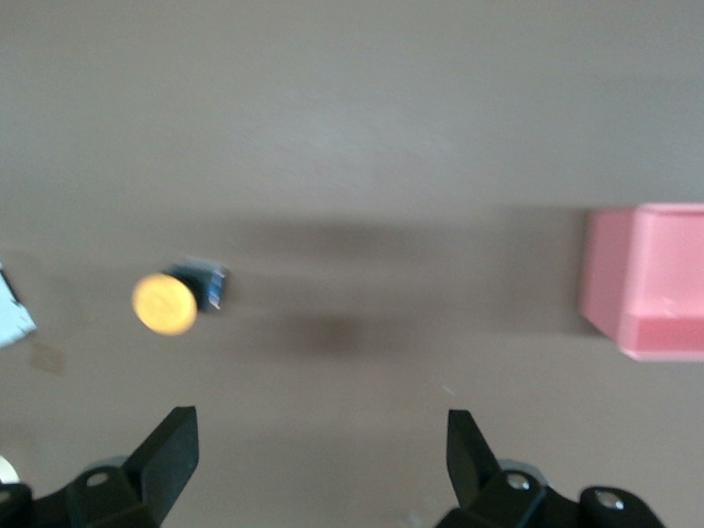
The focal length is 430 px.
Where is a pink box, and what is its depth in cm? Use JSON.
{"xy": [651, 277], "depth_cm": 36.2}
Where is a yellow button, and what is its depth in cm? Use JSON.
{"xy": [165, 305], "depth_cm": 27.9}
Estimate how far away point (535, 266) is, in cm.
35.9
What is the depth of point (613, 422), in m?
0.386
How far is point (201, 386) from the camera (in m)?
0.372
